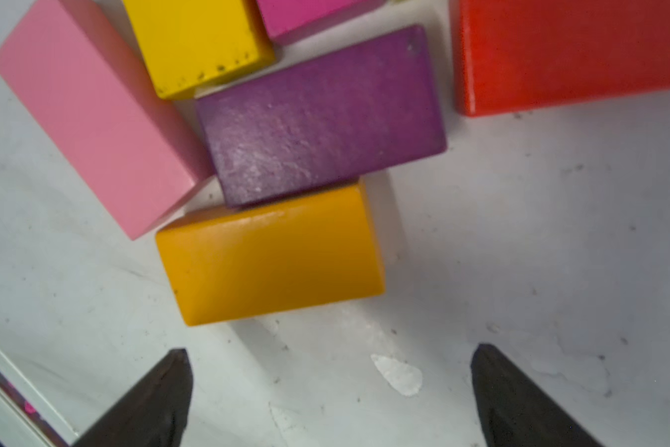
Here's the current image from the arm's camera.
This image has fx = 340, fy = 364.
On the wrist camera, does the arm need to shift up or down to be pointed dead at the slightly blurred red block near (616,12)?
up
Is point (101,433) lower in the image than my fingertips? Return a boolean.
true
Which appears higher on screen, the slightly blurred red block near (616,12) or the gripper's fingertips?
the slightly blurred red block near (616,12)
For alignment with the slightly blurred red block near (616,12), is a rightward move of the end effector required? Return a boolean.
true
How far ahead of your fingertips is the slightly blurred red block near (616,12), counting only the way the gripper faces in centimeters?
~1.3 cm
